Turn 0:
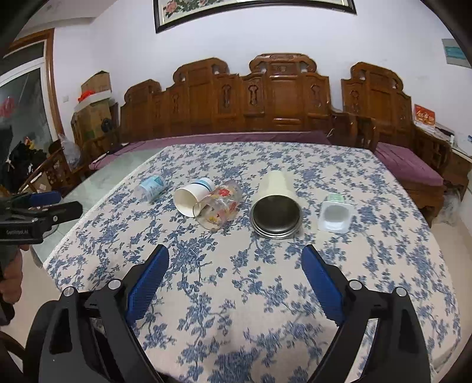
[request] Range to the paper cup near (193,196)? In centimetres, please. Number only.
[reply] 36.6
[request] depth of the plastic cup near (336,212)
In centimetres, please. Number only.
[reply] 29.2
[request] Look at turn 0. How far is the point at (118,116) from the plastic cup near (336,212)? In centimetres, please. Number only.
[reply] 235.9
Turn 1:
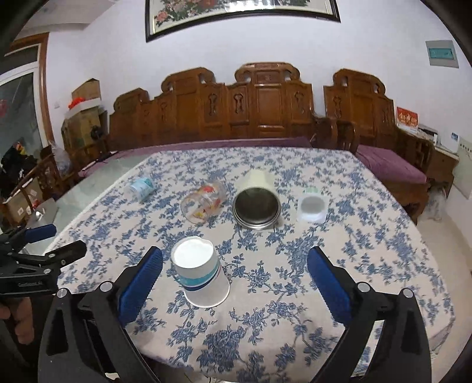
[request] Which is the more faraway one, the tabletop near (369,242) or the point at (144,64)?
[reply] point at (144,64)
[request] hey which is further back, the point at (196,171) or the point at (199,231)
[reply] point at (196,171)
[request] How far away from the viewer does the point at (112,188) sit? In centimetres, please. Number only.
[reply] 58.3
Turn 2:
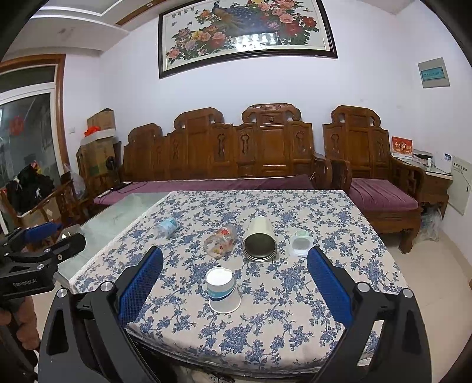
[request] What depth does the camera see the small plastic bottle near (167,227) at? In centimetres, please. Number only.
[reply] 59.1
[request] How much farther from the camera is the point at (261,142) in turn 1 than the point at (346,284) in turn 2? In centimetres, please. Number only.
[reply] 119.1
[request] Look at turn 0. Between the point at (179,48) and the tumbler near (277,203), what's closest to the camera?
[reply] tumbler near (277,203)
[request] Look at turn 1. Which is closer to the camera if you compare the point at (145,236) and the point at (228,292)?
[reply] point at (228,292)
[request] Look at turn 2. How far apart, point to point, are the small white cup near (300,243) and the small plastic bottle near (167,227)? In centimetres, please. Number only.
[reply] 43.2
